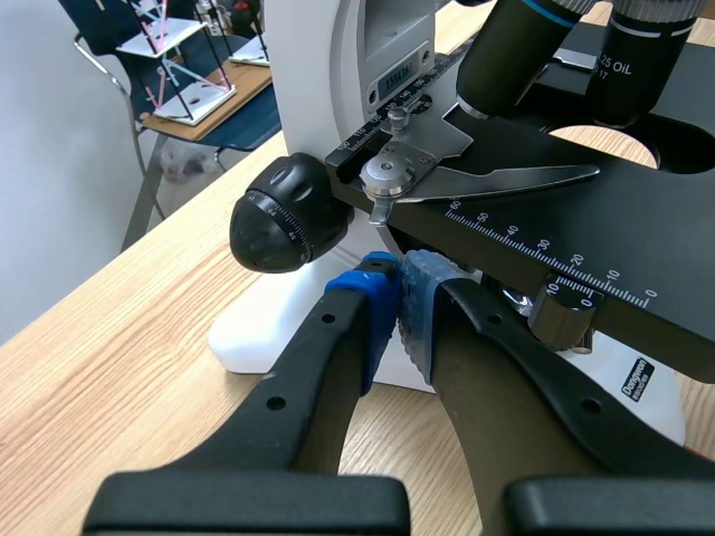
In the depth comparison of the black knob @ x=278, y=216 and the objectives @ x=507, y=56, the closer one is the objectives.
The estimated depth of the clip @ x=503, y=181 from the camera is 0.14 metres.
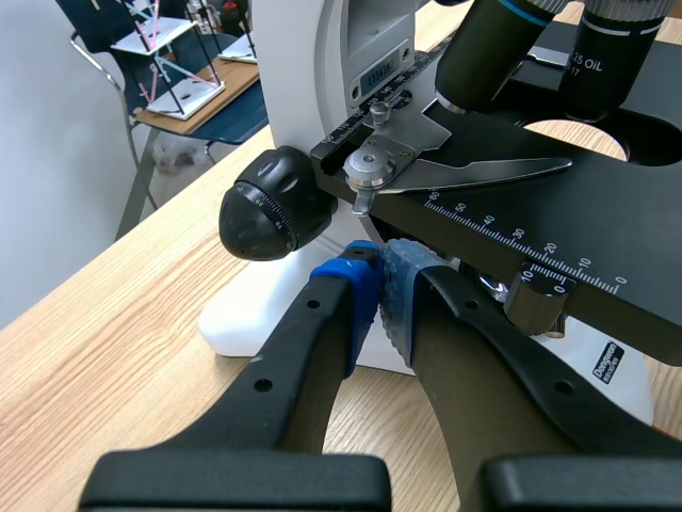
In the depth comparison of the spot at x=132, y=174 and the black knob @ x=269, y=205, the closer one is the black knob @ x=269, y=205.
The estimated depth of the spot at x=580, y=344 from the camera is 0.23 metres.
